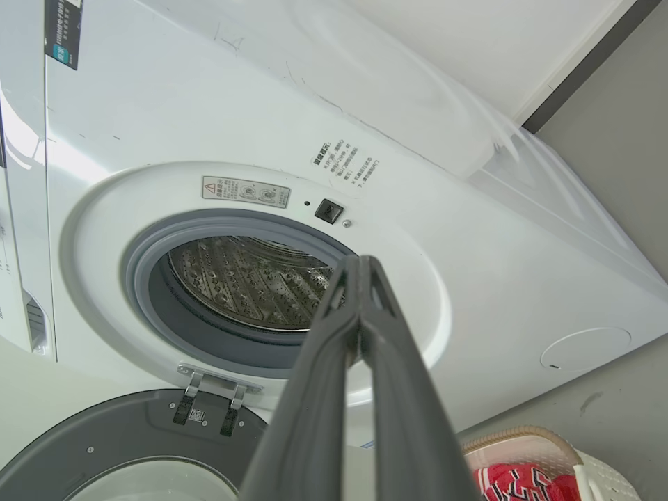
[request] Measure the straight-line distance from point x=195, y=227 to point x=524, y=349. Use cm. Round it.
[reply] Just about 43 centimeters.
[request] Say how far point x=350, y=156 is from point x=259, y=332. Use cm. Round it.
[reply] Roughly 44 centimeters.
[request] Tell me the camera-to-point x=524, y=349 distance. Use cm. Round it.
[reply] Estimated at 44 centimeters.
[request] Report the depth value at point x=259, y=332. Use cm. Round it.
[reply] Close to 63 centimeters.
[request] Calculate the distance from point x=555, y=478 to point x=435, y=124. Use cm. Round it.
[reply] Best guess: 47 centimeters.
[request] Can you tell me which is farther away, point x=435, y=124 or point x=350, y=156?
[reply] Point x=435, y=124, by depth.
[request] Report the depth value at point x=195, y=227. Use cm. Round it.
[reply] That's 36 centimeters.
